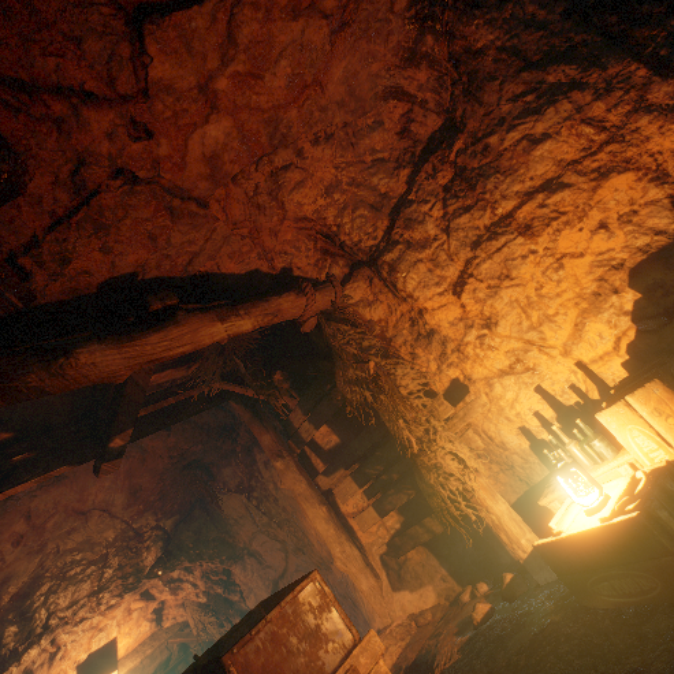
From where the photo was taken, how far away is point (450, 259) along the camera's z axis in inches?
181

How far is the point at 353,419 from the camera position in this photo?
6.24 metres

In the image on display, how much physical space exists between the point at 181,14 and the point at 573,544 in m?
4.36

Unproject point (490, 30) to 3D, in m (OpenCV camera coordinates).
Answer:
(1.24, -2.47, 3.45)

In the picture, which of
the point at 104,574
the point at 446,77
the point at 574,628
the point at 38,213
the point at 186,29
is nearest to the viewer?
the point at 186,29

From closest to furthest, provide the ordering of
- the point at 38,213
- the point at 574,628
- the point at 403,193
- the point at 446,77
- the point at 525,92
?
the point at 38,213, the point at 574,628, the point at 525,92, the point at 446,77, the point at 403,193

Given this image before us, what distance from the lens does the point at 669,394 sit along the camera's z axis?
121 inches

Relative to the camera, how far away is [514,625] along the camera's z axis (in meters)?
3.91

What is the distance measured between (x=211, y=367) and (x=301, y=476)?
2.19m

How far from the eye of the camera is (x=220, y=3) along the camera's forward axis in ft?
8.35

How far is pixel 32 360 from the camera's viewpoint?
119 inches

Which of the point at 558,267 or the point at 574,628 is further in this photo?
the point at 558,267

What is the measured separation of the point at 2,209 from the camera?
285 centimetres

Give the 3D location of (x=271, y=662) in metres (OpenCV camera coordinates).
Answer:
(-0.51, 2.54, 3.47)

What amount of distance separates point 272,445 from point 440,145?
4.86m

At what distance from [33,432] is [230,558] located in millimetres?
5823

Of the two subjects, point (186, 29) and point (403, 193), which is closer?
point (186, 29)

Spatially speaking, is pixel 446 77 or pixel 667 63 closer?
pixel 667 63

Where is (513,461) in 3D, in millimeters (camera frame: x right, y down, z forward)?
(2074, 1456, 5072)

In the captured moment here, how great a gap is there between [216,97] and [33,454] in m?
4.18

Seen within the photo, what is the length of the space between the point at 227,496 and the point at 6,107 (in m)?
8.13

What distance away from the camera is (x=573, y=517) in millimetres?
3468

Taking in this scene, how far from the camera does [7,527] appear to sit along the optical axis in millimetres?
6074
